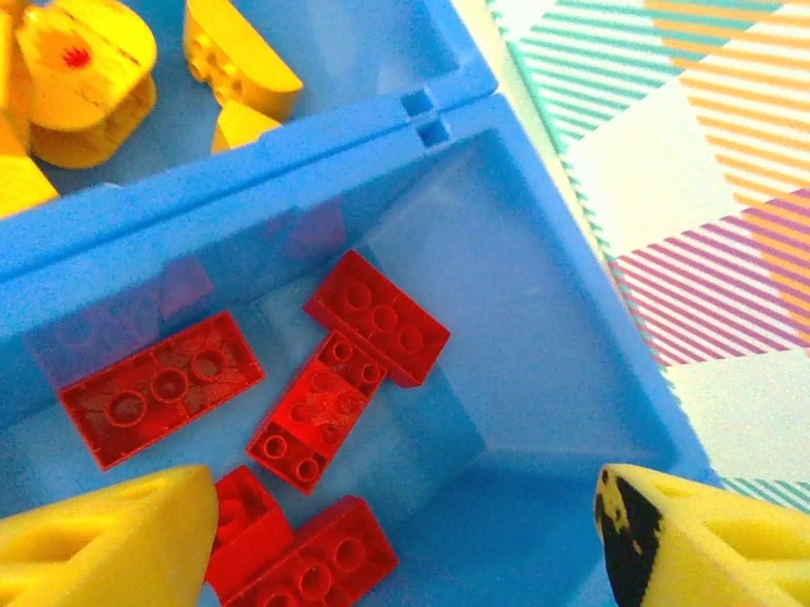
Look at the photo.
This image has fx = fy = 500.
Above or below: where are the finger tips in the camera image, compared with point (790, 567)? above
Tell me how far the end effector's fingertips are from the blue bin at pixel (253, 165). 8.8 centimeters
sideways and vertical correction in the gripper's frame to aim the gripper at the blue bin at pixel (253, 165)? left by 3.9 centimeters, then up by 4.9 centimeters
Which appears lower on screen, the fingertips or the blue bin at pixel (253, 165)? the fingertips
